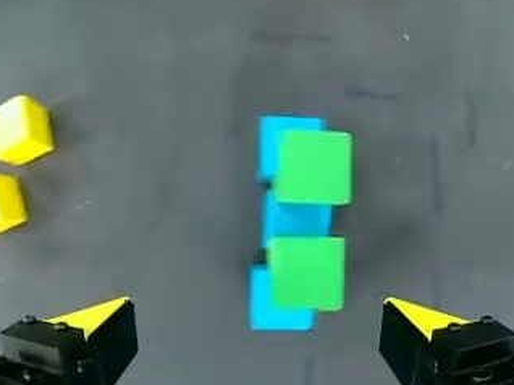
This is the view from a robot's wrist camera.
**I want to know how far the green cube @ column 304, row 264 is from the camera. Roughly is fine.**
135 mm

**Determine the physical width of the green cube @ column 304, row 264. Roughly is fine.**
30 mm

